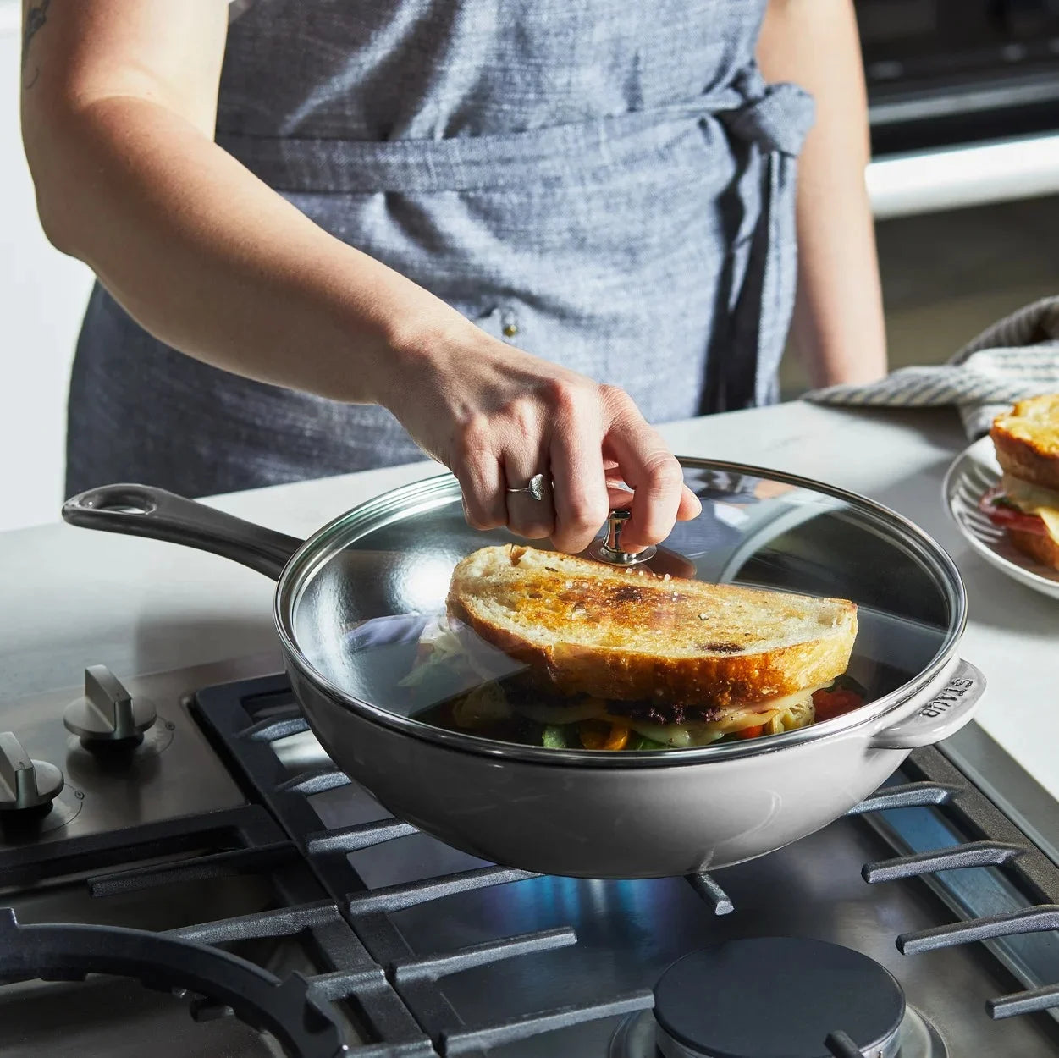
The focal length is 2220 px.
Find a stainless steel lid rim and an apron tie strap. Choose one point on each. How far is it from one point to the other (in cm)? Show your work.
Stainless steel lid rim: pixel (632, 757), depth ≈ 75.8 cm
Apron tie strap: pixel (768, 241), depth ≈ 152.7 cm
Difference in the image plane ≈ 30.4 cm
Depth difference = 152.7 - 75.8 = 76.9 cm
Straight-line distance = √(difference in the image plane² + depth difference²) = √(30.4² + 76.9²) = 82.7 cm
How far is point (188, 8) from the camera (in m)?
1.171
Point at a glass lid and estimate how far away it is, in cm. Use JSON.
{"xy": [620, 629], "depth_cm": 85.2}
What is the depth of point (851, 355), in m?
1.696
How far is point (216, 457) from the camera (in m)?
1.475
